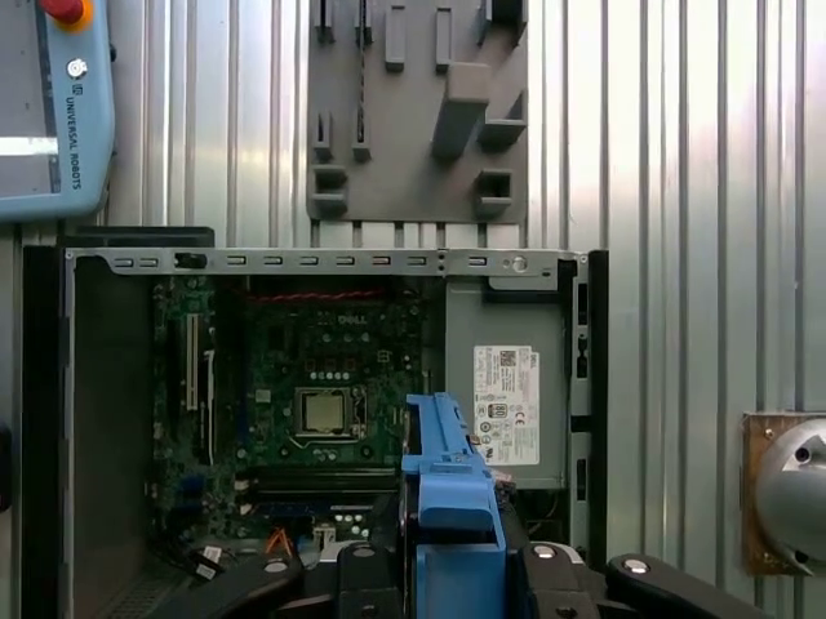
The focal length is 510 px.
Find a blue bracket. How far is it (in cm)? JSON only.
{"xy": [452, 479], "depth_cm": 13.3}
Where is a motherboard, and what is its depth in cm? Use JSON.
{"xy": [323, 388], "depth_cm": 46.4}
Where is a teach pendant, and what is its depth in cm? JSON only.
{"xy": [53, 105], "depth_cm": 43.7}
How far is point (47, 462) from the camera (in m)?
0.306
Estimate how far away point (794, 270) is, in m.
0.501
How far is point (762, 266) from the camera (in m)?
0.499
